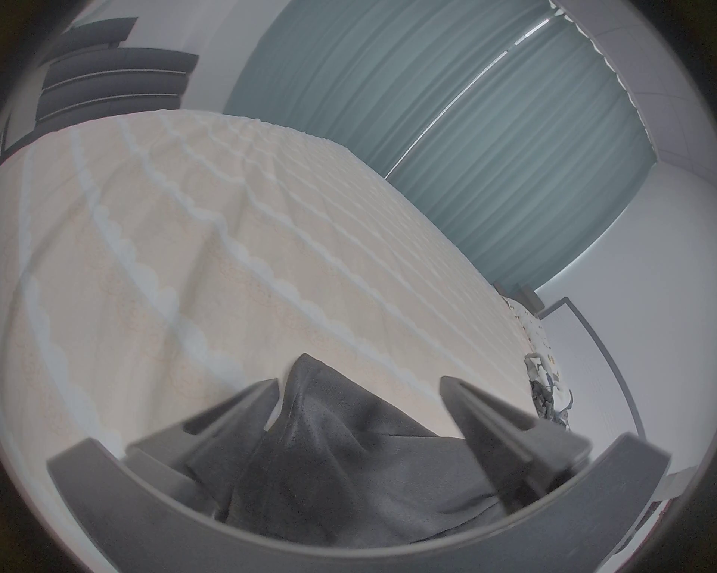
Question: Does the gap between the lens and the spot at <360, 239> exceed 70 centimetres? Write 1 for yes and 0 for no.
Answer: 0

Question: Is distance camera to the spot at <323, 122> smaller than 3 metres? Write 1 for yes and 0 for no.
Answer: 1

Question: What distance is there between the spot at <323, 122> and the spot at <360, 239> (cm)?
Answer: Best guess: 149.0 centimetres.

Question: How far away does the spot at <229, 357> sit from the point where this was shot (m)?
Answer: It's about 0.098 metres away.

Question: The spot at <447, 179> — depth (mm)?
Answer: It's about 1207 millimetres away.

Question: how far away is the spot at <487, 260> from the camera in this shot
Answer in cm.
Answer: 146.0 centimetres from the camera.

